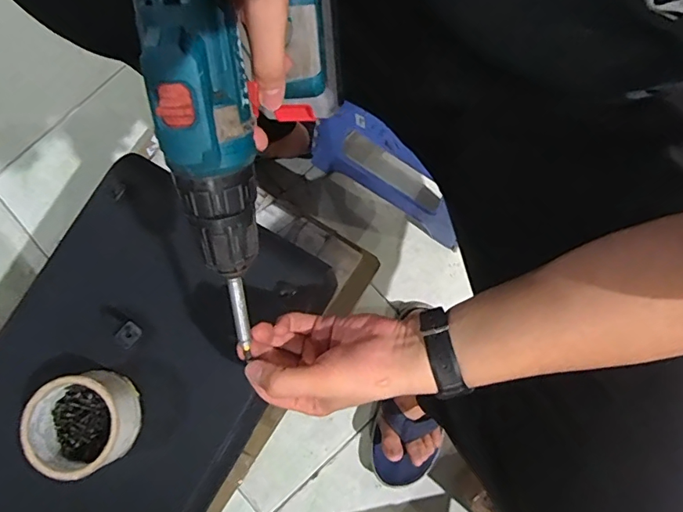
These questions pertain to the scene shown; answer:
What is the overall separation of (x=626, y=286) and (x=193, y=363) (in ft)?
1.264

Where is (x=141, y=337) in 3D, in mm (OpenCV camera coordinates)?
(-202, 82, 480)

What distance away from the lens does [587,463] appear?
387mm

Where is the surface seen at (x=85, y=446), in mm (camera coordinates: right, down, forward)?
(-241, 180, 449)

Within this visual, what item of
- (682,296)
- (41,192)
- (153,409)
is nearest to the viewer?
(682,296)

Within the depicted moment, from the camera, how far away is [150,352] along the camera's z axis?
1.576 ft

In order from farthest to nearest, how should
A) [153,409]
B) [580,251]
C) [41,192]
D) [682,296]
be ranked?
[41,192] > [153,409] > [580,251] > [682,296]

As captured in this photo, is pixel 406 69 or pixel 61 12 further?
pixel 61 12

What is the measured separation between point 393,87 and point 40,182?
0.768 m

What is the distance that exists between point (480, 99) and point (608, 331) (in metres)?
0.209

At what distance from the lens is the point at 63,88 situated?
35.96 inches

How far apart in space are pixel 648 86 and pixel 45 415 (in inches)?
23.00

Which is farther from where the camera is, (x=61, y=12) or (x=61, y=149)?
(x=61, y=149)

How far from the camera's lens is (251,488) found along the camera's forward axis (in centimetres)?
80.2

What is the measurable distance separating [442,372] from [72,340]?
1.205ft

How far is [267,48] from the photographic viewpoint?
0.282 m

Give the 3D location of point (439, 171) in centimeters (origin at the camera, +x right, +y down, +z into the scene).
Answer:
(8.7, -7.6, 43.1)

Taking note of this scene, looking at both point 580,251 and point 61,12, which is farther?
point 61,12

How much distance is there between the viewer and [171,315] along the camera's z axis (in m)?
0.489

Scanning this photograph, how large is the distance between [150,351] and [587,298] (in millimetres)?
393

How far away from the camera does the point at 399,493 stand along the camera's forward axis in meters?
0.791

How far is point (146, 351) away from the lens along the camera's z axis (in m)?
0.479

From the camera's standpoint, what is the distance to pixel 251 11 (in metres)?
0.270
